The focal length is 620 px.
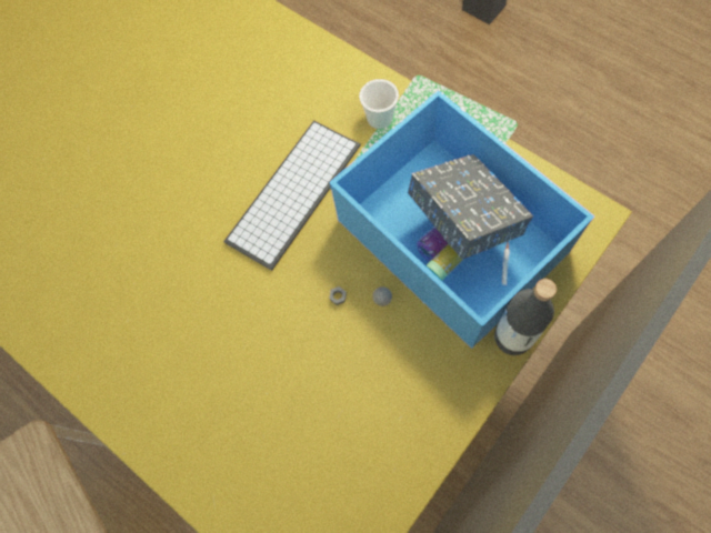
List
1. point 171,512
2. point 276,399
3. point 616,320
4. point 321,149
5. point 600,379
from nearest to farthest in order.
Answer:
point 600,379 < point 616,320 < point 276,399 < point 321,149 < point 171,512

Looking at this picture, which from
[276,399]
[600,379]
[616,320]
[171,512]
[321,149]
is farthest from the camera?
[171,512]

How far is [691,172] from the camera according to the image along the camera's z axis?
2.269 meters

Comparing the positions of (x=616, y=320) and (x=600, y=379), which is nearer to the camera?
(x=600, y=379)

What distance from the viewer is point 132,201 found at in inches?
56.06

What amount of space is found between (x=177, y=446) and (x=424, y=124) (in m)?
0.827

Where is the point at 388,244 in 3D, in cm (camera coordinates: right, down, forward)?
(6.3, -4.2, 119.8)

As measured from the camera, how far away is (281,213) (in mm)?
1368

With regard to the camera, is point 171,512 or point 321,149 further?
point 171,512

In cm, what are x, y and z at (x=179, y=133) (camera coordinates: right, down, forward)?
(-41.8, -31.5, 148.2)

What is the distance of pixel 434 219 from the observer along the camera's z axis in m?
1.214

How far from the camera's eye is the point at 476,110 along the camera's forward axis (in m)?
1.449

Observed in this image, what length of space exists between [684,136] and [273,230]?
1.751m

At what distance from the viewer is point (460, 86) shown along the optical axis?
2.470 meters

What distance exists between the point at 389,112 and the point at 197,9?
62.7 cm

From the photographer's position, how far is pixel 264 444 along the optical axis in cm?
121.0

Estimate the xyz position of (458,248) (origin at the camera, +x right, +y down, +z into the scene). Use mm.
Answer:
(193, -34, 1175)

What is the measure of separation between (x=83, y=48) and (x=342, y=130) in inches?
28.32

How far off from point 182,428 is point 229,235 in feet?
1.350

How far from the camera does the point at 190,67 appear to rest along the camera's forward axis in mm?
1550

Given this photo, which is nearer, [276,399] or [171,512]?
[276,399]

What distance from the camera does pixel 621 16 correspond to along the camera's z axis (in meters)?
2.539

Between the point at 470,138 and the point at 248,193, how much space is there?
50.5 cm
